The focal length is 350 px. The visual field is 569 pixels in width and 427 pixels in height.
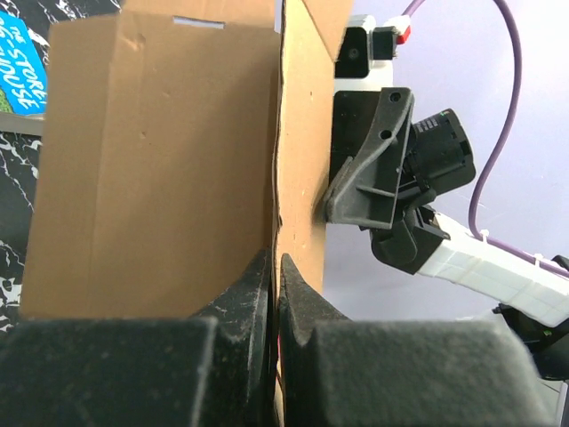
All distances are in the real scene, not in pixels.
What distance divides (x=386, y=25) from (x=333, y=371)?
0.997 feet

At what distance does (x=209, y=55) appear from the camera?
0.530ft

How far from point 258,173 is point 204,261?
1.82 inches

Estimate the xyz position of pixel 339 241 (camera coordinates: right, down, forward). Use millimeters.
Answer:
(136, 57, 777)

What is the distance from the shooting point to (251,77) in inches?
6.31

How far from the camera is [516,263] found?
38.8 centimetres

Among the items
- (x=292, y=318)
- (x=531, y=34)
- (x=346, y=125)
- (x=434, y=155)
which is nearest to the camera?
(x=292, y=318)

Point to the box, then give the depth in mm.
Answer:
(151, 169), 164 mm

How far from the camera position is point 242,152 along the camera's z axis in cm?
16.1

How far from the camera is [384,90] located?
249 mm

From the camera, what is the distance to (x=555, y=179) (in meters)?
0.630

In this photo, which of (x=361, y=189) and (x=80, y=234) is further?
(x=361, y=189)

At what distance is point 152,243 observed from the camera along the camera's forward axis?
0.162 meters

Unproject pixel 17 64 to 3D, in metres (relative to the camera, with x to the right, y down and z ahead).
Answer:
(-0.254, -0.148, 0.336)

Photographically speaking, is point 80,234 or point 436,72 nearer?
point 80,234

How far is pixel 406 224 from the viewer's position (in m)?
0.362

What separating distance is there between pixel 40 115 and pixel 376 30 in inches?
12.34

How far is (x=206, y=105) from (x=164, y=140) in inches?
1.02
